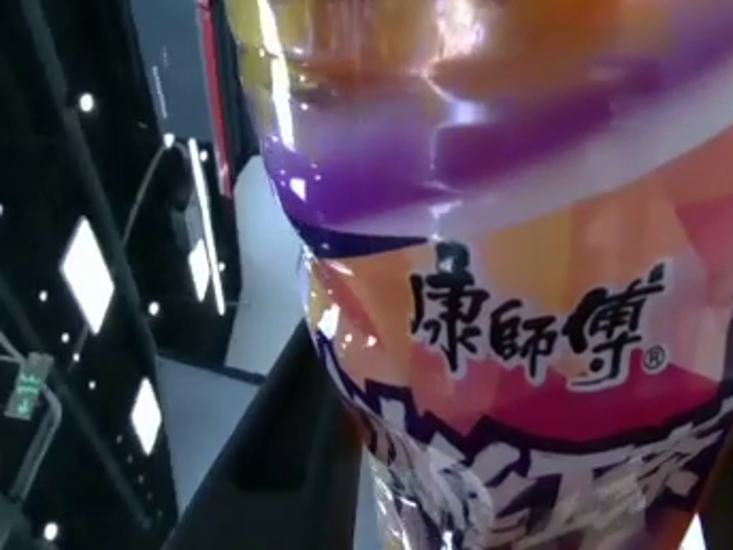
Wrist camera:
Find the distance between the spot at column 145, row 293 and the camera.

440 cm

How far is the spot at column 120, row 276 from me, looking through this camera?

419 cm

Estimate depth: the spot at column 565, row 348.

7 cm

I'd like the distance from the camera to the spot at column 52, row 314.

385 cm

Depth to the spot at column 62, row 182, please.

373 cm

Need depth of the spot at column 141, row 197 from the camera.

422 cm

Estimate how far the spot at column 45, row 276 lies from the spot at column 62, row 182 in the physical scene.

48 cm

